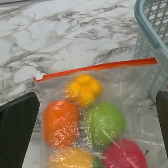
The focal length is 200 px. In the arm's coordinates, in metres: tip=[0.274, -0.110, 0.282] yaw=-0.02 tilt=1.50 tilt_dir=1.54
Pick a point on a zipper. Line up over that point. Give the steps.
Zipper: pixel (99, 68)
Going straight down, the gripper lands at: (91, 159)
Gap right in the picture ≈ 0.011 m
Gap up in the picture ≈ 0.179 m
Picture right, in the arm's axes = (cos(yaw), sin(yaw)) = (cos(-0.02), sin(-0.02)) = (1.000, -0.020)
Picture up, in the arm's axes = (-sin(yaw), cos(yaw)) = (0.020, 1.000)
Move = gap right * picture right + gap up * picture up = 0.011 * (1.000, -0.020) + 0.179 * (0.020, 1.000) = (0.015, 0.179) m
Target = tip + move = (0.274, -0.110) + (0.015, 0.179) = (0.289, 0.069) m
Length of the move = sqrt(0.015^2 + 0.179^2) = 0.180 m
Lined up already (within 0.02 m)? 0.180 >= 0.02, so no
